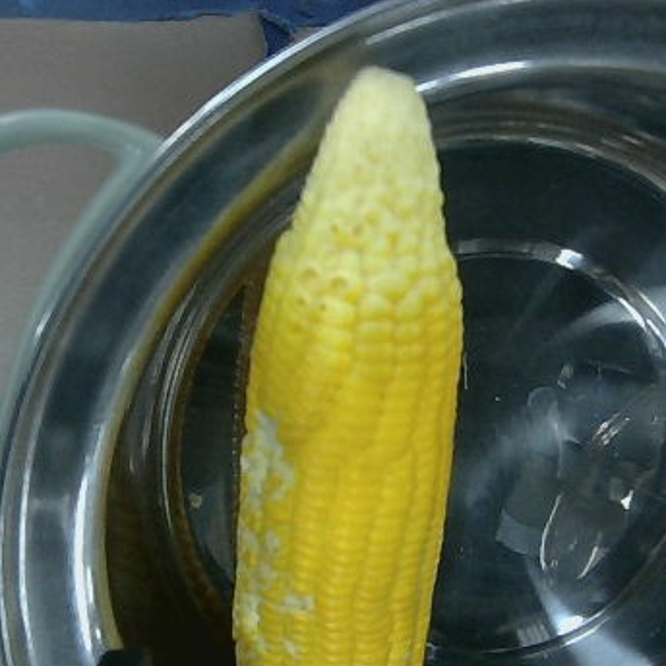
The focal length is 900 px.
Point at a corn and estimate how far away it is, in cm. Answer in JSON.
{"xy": [355, 351], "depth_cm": 17.4}
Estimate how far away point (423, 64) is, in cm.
17.4
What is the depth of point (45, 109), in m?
0.288
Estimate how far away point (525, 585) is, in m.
0.287
